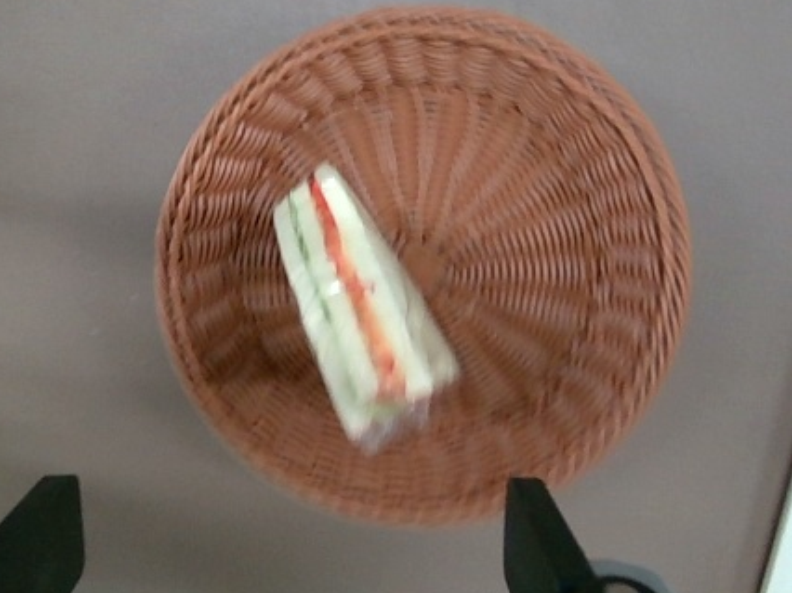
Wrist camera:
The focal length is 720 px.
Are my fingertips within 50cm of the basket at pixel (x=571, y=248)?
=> Yes.
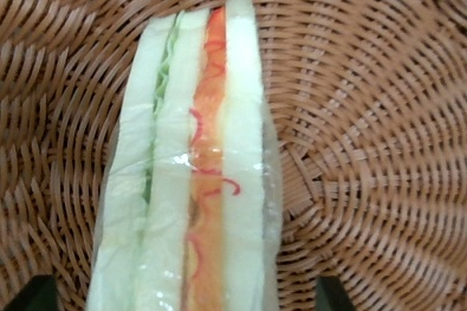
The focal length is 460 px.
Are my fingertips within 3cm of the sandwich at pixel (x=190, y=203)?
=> No.
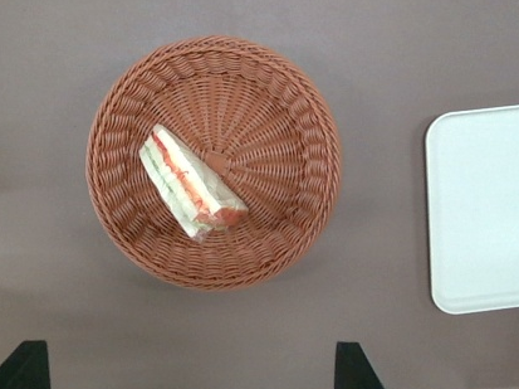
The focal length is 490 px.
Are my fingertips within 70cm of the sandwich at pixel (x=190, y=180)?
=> Yes.
